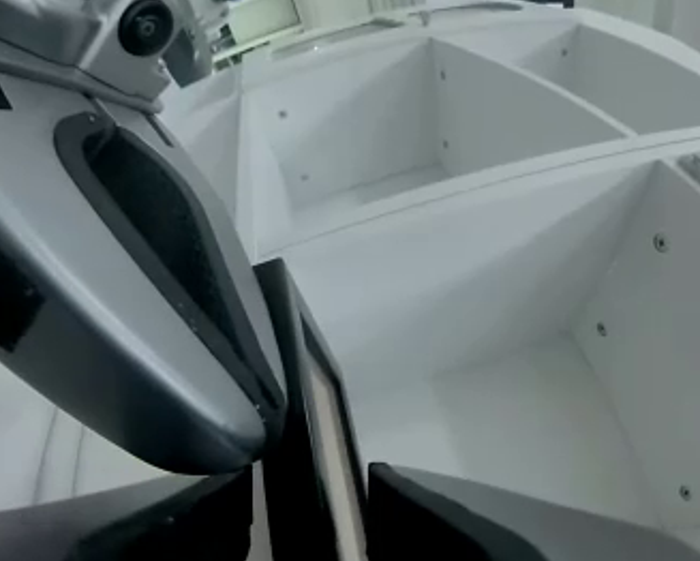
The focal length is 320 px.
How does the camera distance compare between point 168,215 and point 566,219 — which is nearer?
point 168,215

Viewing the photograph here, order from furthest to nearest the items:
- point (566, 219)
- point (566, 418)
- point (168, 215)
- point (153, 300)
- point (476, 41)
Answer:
point (476, 41)
point (566, 418)
point (566, 219)
point (168, 215)
point (153, 300)

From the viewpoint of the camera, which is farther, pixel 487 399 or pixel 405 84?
pixel 405 84

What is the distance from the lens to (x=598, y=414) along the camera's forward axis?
12.08 inches

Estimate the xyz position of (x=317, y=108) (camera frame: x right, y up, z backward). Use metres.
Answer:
(-0.048, 0.294, -0.522)

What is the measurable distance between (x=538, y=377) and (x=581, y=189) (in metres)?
0.23

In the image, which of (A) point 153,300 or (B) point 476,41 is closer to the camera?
(A) point 153,300

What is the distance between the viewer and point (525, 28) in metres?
0.49

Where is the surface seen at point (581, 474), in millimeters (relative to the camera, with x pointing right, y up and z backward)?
(246, -193, -275)

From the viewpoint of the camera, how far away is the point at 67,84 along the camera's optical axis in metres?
0.07

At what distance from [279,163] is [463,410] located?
497 mm

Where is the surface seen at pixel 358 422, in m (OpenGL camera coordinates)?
(0.013, -0.166, -0.361)

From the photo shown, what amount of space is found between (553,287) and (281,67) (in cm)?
50.0

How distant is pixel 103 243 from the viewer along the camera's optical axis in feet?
0.19

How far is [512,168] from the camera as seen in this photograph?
0.21 metres

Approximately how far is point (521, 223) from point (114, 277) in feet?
0.77

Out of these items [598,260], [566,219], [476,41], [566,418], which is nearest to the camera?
[566,219]

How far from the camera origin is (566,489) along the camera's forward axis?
27.1 centimetres

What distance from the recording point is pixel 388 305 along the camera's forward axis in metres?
0.25

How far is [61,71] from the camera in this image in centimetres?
6.6

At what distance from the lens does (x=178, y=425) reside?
0.06 metres

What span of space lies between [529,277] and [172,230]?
27.3 cm

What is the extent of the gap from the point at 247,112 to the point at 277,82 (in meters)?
0.12
